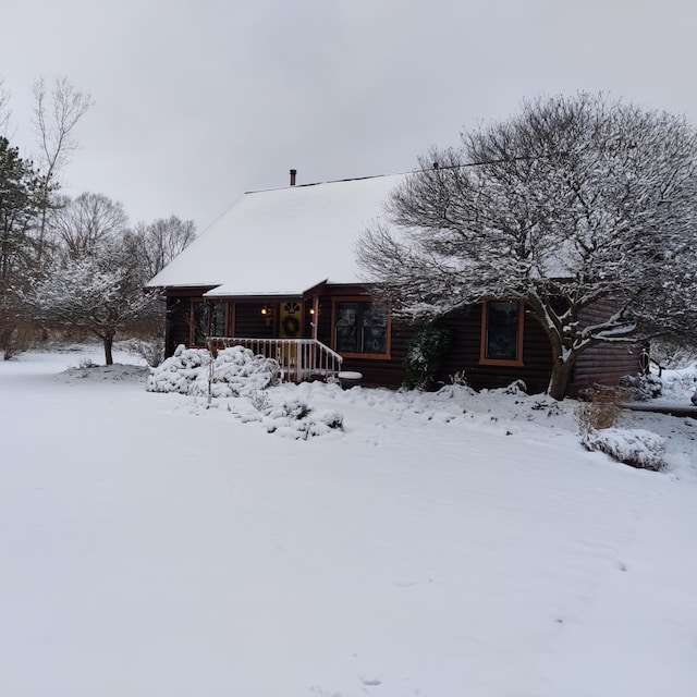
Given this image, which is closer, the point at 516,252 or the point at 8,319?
the point at 516,252

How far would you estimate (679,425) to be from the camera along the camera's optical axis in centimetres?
1068

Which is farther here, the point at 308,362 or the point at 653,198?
the point at 308,362

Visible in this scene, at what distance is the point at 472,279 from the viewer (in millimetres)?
10289

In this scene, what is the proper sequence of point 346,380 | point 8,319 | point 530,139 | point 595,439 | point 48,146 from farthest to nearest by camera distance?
point 48,146, point 8,319, point 346,380, point 530,139, point 595,439

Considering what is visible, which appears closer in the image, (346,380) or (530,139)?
(530,139)

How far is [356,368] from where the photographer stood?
14.5m

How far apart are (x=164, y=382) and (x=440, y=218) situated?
6.78 m

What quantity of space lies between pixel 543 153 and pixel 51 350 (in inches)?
944

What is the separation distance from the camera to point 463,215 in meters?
10.4

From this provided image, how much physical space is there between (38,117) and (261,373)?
26813 mm

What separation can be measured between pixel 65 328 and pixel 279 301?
10.9m

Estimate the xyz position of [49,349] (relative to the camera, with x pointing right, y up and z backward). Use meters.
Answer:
(-14.18, -0.03, -25.80)

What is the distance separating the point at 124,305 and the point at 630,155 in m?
15.6

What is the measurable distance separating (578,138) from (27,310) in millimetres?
19381

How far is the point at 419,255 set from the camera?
38.4ft

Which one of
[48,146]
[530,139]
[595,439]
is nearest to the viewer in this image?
[595,439]

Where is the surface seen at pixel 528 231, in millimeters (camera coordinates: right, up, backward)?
(3239, 2104, -9773)

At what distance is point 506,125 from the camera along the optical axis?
10695mm

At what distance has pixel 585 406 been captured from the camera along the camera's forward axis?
9.16m

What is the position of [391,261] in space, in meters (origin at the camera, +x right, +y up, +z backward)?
(0.92, 1.86, -11.66)

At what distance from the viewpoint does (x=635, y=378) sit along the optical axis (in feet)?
51.2

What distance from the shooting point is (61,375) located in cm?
1600
